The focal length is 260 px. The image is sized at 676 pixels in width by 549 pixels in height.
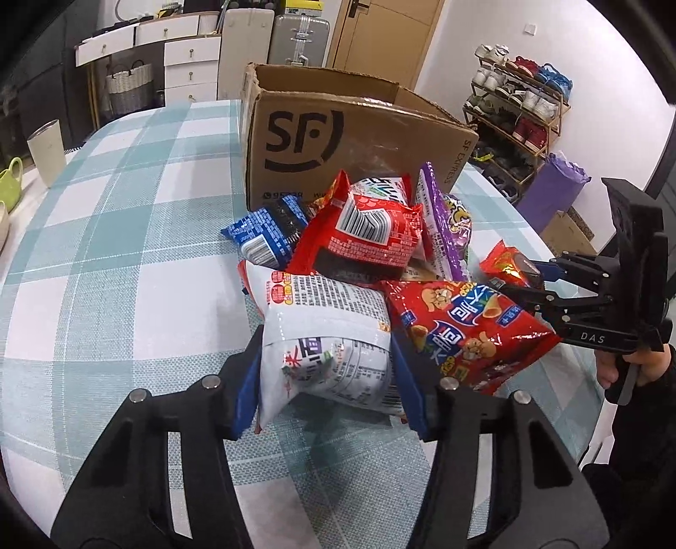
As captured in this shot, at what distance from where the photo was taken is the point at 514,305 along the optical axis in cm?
11.3

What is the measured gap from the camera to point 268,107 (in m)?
0.171

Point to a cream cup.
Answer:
[47,148]

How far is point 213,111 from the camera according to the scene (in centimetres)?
44.6

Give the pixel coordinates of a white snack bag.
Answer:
(321, 338)

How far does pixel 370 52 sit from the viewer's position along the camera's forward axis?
2.343 m

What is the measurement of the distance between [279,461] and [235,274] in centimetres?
15.2

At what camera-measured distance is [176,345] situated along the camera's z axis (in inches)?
6.26

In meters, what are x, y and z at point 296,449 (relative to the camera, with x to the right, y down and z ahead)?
(-0.022, 0.117, 0.134)

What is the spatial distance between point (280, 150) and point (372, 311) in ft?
0.533

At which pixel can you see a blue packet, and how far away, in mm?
(266, 232), 197 mm

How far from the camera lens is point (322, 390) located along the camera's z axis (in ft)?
0.353

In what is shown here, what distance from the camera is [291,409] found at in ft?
0.494

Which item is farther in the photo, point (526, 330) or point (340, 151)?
point (340, 151)

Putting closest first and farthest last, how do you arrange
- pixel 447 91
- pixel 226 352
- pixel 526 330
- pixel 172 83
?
pixel 526 330, pixel 226 352, pixel 172 83, pixel 447 91

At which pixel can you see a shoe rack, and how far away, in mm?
(516, 110), 1435 mm

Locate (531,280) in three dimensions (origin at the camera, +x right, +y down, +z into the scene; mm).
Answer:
(180, 14, 183)

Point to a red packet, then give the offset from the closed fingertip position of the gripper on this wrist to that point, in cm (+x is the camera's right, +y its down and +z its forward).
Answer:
(372, 232), offset (2.4, -5.3, 1.8)

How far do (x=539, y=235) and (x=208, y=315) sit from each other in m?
1.945

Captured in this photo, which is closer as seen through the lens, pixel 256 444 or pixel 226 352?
pixel 256 444

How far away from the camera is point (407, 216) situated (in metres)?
0.166

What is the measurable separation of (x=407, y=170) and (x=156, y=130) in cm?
45.4

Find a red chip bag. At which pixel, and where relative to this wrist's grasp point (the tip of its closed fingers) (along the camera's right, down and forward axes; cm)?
(461, 325), offset (6.6, -0.4, -1.2)
